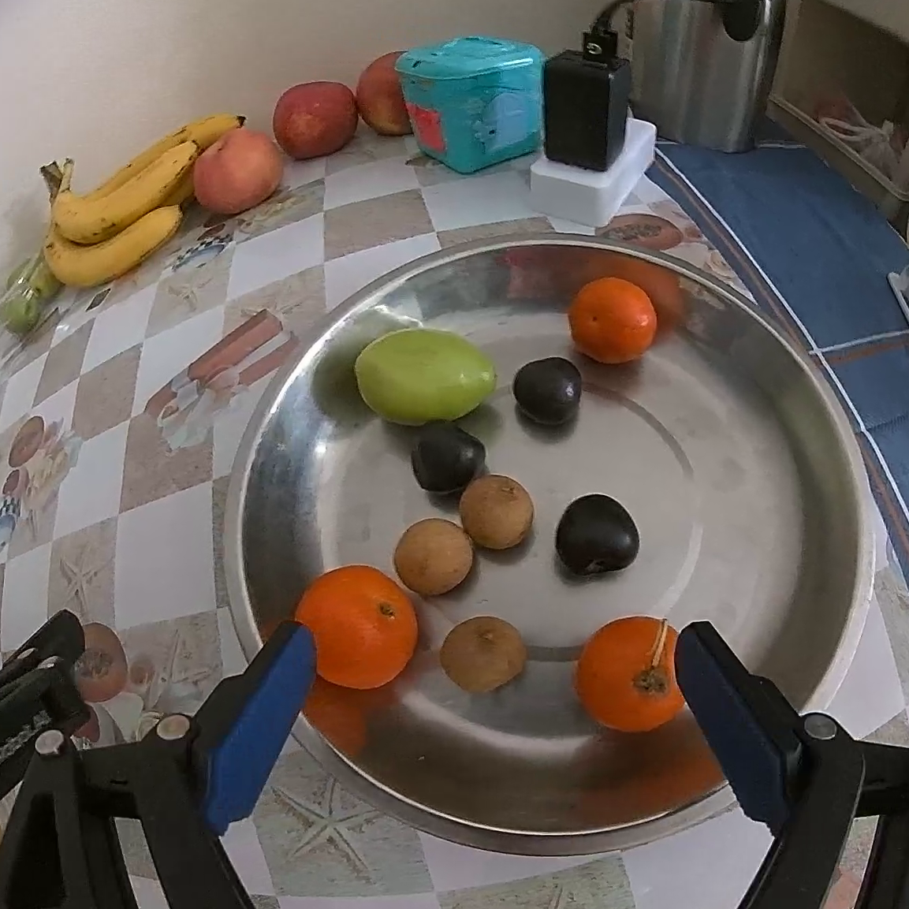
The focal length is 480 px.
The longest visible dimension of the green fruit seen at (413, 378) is 52 mm.
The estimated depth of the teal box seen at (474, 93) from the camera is 217 mm.
